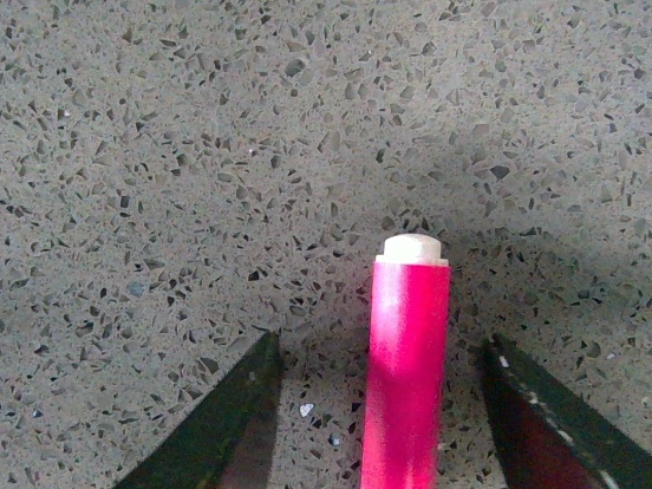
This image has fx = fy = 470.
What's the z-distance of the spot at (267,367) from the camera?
That's 9.1 cm.
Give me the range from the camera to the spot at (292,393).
That's 10.2 cm.
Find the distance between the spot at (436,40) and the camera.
10.3 cm from the camera.
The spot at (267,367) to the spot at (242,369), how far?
It's about 0.7 cm.
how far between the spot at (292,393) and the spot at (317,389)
Just about 0.6 cm.
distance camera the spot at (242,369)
About 8.5 cm.
